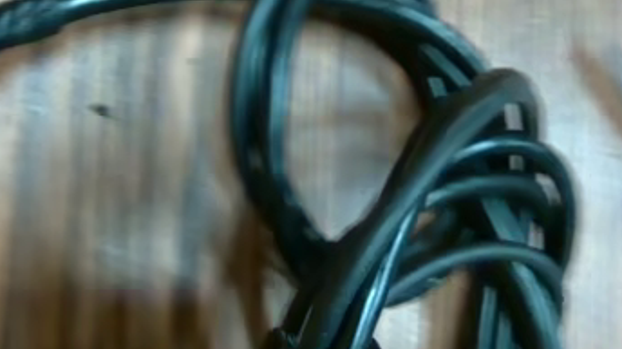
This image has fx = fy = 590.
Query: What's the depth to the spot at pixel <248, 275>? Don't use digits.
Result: twelve centimetres
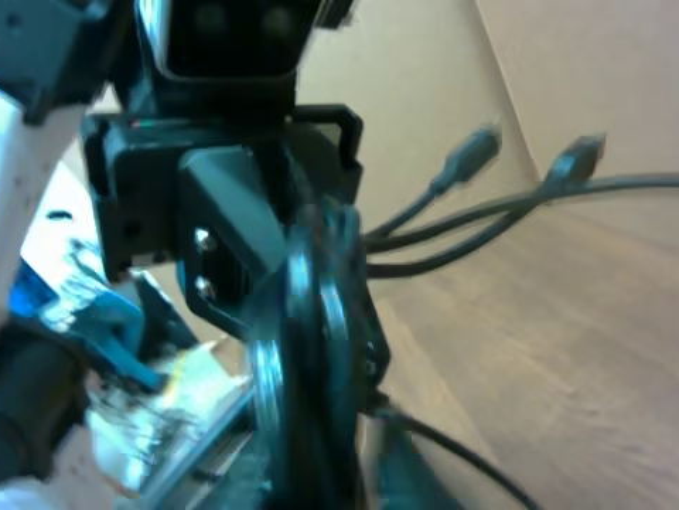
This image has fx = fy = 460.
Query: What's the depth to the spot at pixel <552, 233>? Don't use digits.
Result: eighty-four centimetres
